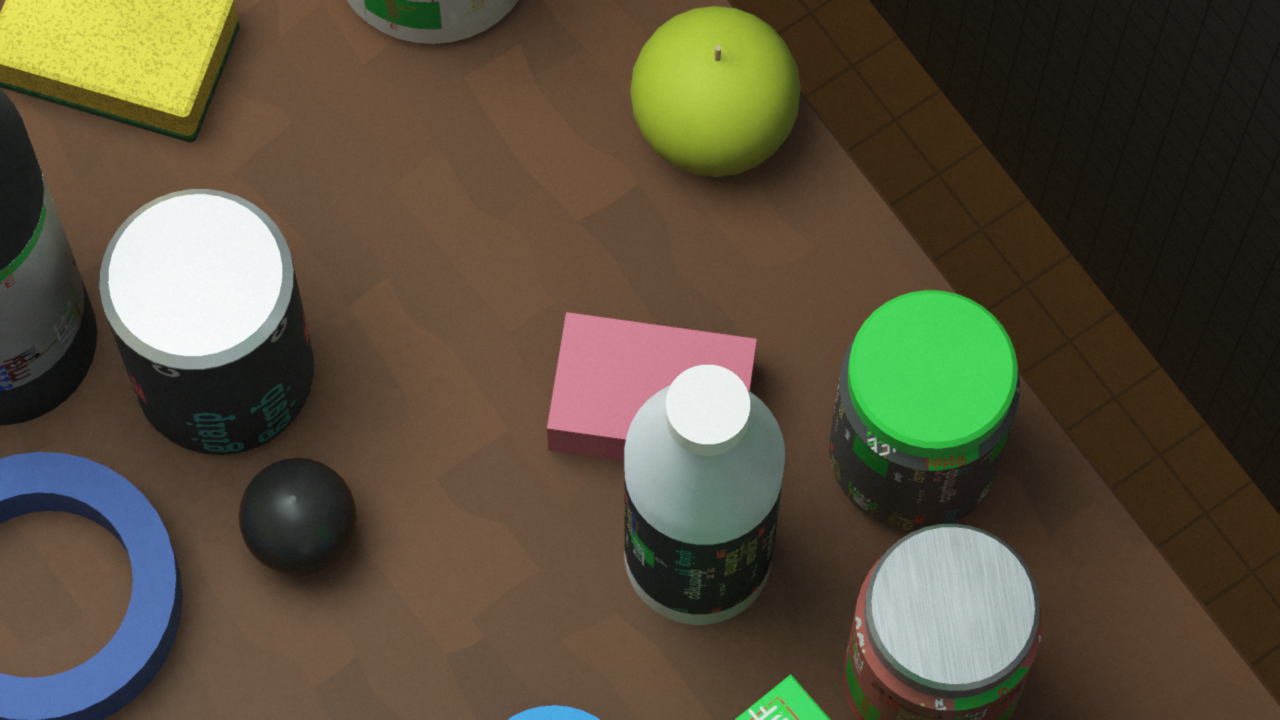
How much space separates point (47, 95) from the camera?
1.55 meters

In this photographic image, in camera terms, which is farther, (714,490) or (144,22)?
(144,22)

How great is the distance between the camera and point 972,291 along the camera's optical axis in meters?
2.44

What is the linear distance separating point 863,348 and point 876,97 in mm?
1089

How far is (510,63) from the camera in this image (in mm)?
1567

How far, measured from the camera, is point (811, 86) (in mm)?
2491

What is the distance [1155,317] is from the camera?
2379mm

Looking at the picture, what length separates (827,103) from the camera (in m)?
2.49

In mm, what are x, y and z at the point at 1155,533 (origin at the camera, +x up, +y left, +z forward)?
(-111, -330, 2384)

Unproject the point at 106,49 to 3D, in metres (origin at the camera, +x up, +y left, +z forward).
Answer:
(0.128, 0.220, 1.536)

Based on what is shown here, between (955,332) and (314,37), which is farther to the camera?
(314,37)

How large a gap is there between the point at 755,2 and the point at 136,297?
1.15 metres

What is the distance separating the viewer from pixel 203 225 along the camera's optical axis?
1.42 metres

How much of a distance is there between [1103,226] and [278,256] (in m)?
1.04

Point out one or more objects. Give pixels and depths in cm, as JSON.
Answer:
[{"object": "ball", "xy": [297, 516], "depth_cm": 145.0}]

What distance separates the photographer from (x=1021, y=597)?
4.516 feet

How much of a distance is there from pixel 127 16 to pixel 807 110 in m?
0.29
